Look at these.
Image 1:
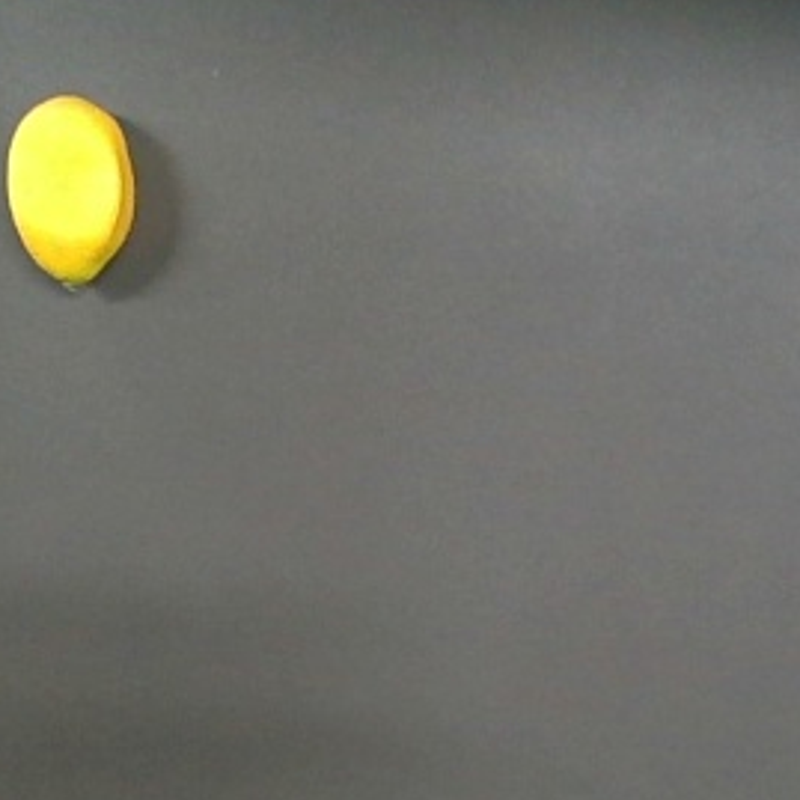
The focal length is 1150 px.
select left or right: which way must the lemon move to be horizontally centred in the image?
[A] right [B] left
[A]

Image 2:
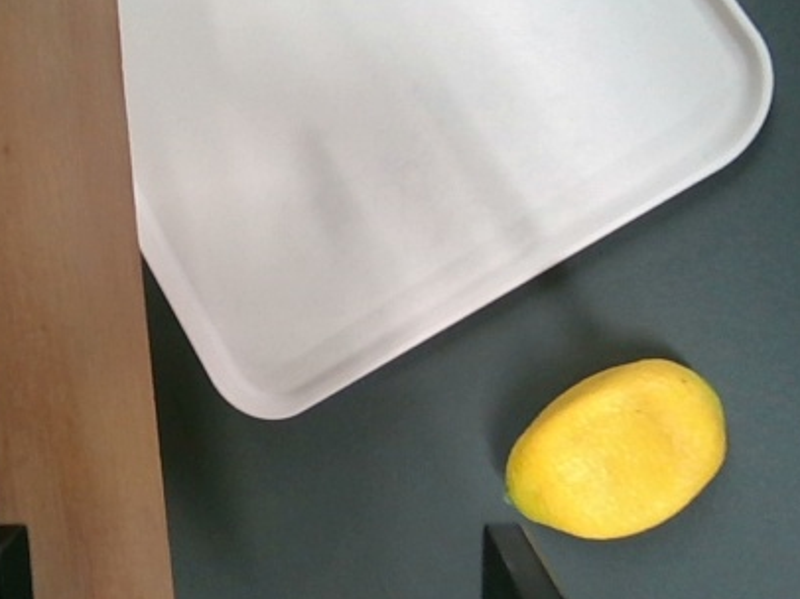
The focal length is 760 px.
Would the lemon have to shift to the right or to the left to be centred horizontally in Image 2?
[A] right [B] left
[B]

